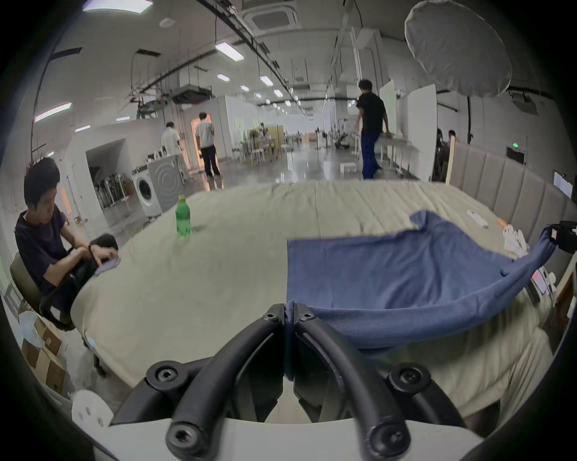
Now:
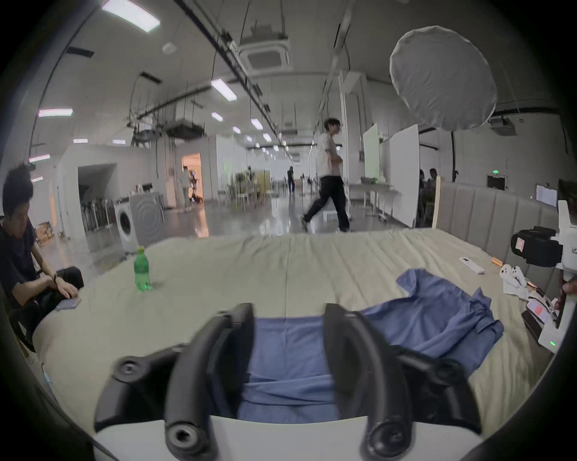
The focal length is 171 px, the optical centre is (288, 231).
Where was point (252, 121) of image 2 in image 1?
[262, 78]
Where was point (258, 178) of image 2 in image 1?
[272, 133]
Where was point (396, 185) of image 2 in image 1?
[414, 141]
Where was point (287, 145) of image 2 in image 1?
[299, 100]
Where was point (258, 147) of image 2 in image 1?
[268, 103]
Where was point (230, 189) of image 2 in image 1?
[244, 145]
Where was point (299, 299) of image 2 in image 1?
[330, 226]
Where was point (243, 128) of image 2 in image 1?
[252, 86]
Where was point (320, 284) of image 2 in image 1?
[346, 216]
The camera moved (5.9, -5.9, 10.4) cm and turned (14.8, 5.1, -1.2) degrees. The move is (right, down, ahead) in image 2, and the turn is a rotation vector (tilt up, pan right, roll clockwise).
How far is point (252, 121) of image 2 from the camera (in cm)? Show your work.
Match in image 1: (262, 78)
Lens distortion: too large to triangulate
Estimated depth ≈ 652.9 cm
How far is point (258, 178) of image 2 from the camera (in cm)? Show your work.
Match in image 1: (272, 133)
Lens distortion: too large to triangulate
Estimated depth ≈ 664.2 cm
